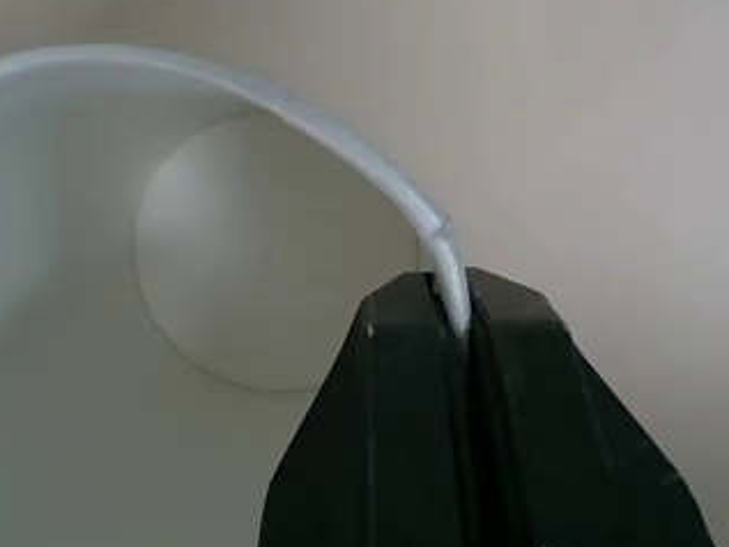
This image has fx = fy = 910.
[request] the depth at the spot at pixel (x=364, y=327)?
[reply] It's roughly 7.8 centimetres from the lens.
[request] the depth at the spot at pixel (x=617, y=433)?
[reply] It's roughly 6.8 centimetres from the lens.
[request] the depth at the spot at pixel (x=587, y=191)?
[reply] It's roughly 20.1 centimetres from the lens.
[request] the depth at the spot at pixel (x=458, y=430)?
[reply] It's roughly 7.2 centimetres from the lens.
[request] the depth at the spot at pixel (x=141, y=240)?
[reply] It's roughly 16.7 centimetres from the lens.
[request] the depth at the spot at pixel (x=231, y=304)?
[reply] It's roughly 16.7 centimetres from the lens.
